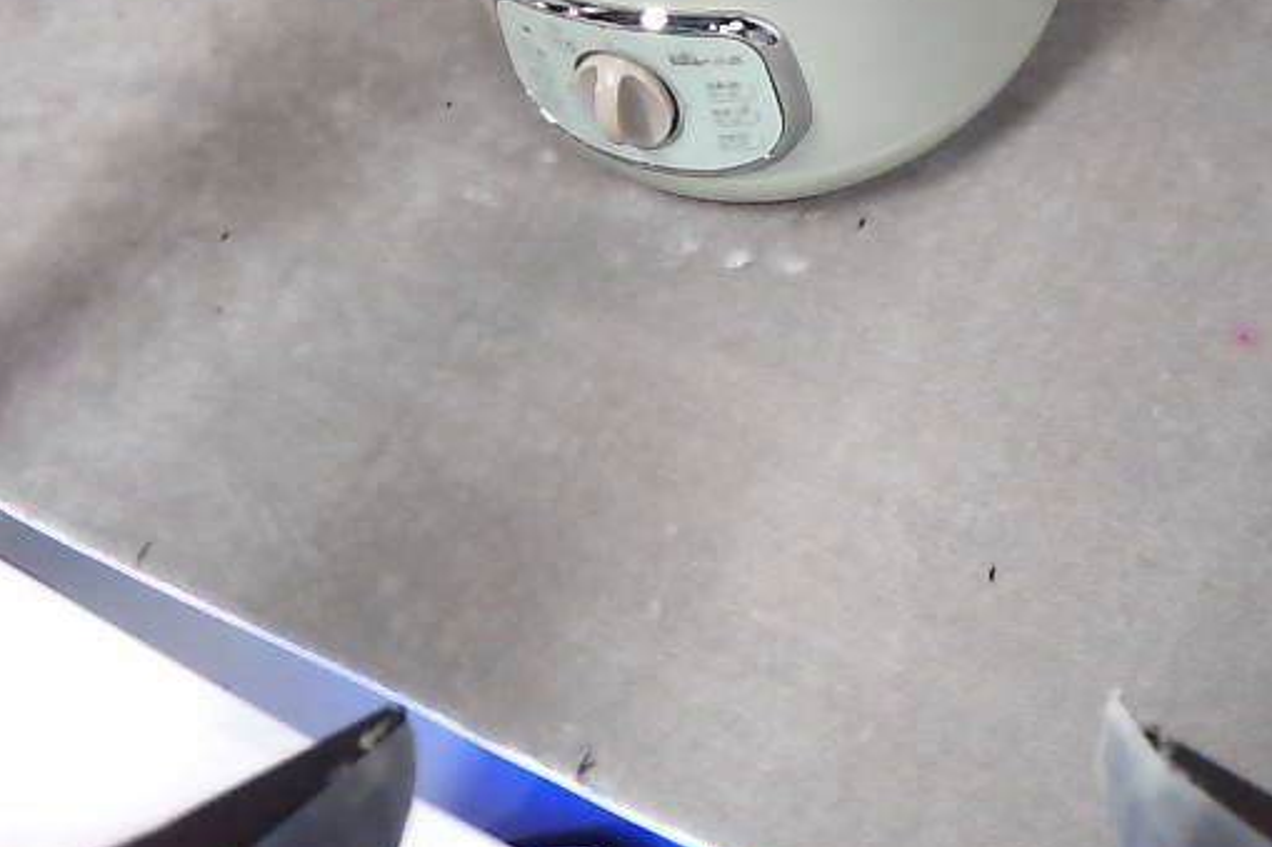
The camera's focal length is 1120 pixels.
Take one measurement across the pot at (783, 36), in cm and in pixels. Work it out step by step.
Actual size ≈ 19.8 cm
Edge pixels: (511, 63), (1023, 63)
Apparent size = 1023 - 511 = 512 px
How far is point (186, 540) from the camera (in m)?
0.466
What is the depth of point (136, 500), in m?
0.477
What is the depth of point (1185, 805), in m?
0.112
